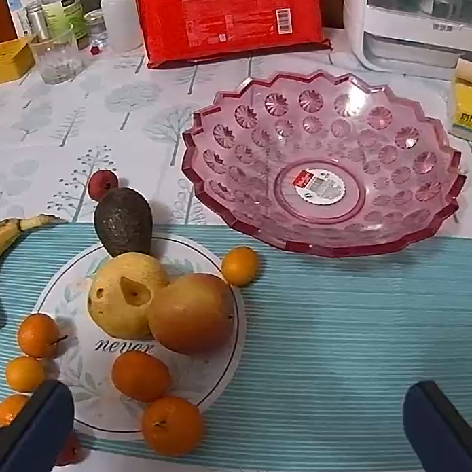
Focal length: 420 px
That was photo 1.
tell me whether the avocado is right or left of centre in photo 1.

left

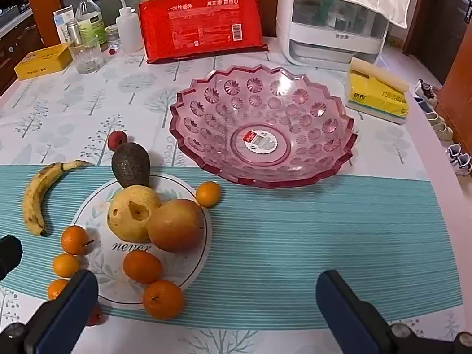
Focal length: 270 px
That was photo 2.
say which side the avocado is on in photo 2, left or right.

left

